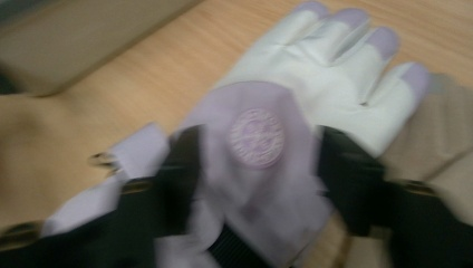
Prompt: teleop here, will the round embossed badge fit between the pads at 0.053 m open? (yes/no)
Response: Yes

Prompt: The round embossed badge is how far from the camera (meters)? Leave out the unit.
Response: 0.098

